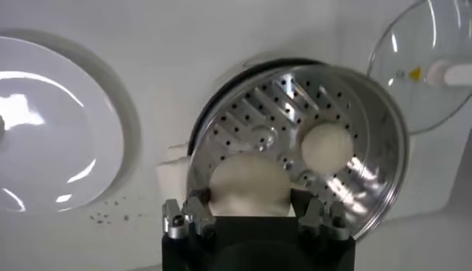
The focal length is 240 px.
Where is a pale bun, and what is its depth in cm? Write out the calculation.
Position in the image: (327, 145)
Endpoints: (327, 122), (327, 175)
Apparent size = 175 - 122 = 53 px
Actual size ≈ 7.9 cm
Depth = focal length · actual size / apparent size = 240 · 7.9 / 53 = 35.8 cm
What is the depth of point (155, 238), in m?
0.570
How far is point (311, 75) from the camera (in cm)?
33.4
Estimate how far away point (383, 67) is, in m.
0.496
